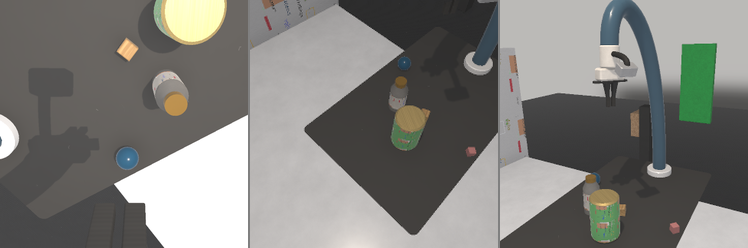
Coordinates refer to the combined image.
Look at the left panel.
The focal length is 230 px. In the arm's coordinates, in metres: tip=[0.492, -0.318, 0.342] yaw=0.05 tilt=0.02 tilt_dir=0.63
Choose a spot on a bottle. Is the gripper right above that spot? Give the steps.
Bottle: pixel (170, 92)
Where the gripper would land: (129, 73)
Error right in the image ≈ 0.056 m
Error up in the image ≈ -0.005 m
Image right, in the arm's axes = (cos(yaw), sin(yaw)) = (cos(0.05), sin(0.05)) = (0.999, 0.050)
Image up, in the arm's axes = (-sin(yaw), cos(yaw)) = (-0.050, 0.999)
Move = error right × image right + error up × image up = 0.056 × (0.999, 0.050) + (-0.005) × (-0.050, 0.999) = (0.056, -0.002) m
Goal = tip + move = (0.492, -0.318) + (0.056, -0.002) = (0.548, -0.320) m
Distance to move = √(0.056² + (-0.002)²) = 0.056 m
Lined up (within 0.02 m)? 0.056 ≥ 0.02, so no
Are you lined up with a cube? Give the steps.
Cube: pixel (127, 49)
Where the gripper would land: (129, 73)
Error right in the image ≈ -0.001 m
Error up in the image ≈ 0.041 m
Image right, in the arm's axes = (cos(yaw), sin(yaw)) = (cos(0.05), sin(0.05)) = (0.999, 0.050)
Image up, in the arm's axes = (-sin(yaw), cos(yaw)) = (-0.050, 0.999)
Move = error right × image right + error up × image up = -0.001 × (0.999, 0.050) + 0.041 × (-0.050, 0.999) = (-0.003, 0.041) m
Goal = tip + move = (0.492, -0.318) + (-0.003, 0.041) = (0.489, -0.277) m
Distance to move = √((-0.003)² + 0.041²) = 0.041 m
Lined up (within 0.02 m)? 0.041 ≥ 0.02, so no
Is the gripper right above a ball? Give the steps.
Ball: pixel (127, 158)
Where the gripper would land: (129, 73)
Error right in the image ≈ -0.006 m
Error up in the image ≈ -0.145 m
Image right, in the arm's axes = (cos(yaw), sin(yaw)) = (cos(0.05), sin(0.05)) = (0.999, 0.050)
Image up, in the arm's axes = (-sin(yaw), cos(yaw)) = (-0.050, 0.999)
Move = error right × image right + error up × image up = -0.006 × (0.999, 0.050) + (-0.145) × (-0.050, 0.999) = (0.001, -0.145) m
Goal = tip + move = (0.492, -0.318) + (0.001, -0.145) = (0.493, -0.463) m
Distance to move = √(0.001² + (-0.145)²) = 0.145 m
Lined up (within 0.02 m)? 0.145 ≥ 0.02, so no
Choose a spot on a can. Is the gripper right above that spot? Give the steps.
Can: pixel (189, 19)
Where the gripper would land: (129, 73)
Error right in the image ≈ 0.071 m
Error up in the image ≈ 0.085 m
Image right, in the arm's axes = (cos(yaw), sin(yaw)) = (cos(0.05), sin(0.05)) = (0.999, 0.050)
Image up, in the arm's axes = (-sin(yaw), cos(yaw)) = (-0.050, 0.999)
Move = error right × image right + error up × image up = 0.071 × (0.999, 0.050) + 0.085 × (-0.050, 0.999) = (0.067, 0.088) m
Goal = tip + move = (0.492, -0.318) + (0.067, 0.088) = (0.559, -0.230) m
Distance to move = √(0.067² + 0.088²) = 0.111 m
Lined up (within 0.02 m)? 0.111 ≥ 0.02, so no
